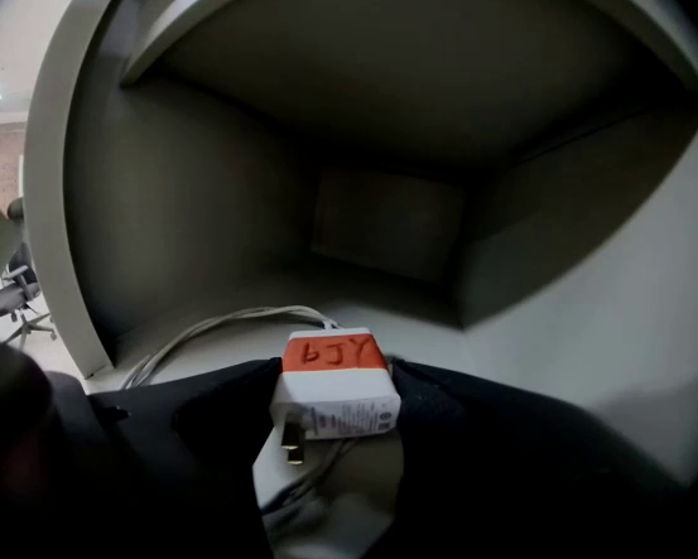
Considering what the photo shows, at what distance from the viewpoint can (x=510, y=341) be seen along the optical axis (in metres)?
0.124

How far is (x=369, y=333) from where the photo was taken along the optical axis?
11.6cm

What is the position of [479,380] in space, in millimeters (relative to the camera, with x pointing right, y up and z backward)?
(49, -38, -61)

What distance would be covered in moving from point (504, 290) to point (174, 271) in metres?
0.299

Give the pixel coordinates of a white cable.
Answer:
(212,324)

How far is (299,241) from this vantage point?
0.359 meters

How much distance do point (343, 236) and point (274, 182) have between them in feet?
0.612

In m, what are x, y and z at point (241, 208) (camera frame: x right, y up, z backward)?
(-0.125, 0.082, -0.195)

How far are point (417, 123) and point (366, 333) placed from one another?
0.198 m

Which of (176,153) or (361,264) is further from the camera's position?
(361,264)

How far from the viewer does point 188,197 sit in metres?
0.126

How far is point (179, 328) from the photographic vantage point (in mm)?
128

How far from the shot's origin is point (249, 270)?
0.239 m

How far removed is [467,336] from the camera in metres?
0.200

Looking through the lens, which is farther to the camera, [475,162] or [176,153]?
[475,162]

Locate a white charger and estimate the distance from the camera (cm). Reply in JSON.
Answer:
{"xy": [336, 384], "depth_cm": 8.0}

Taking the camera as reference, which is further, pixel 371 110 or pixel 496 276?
pixel 496 276

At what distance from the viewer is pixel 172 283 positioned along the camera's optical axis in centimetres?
13.4

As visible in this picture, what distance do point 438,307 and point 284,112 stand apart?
0.328 metres
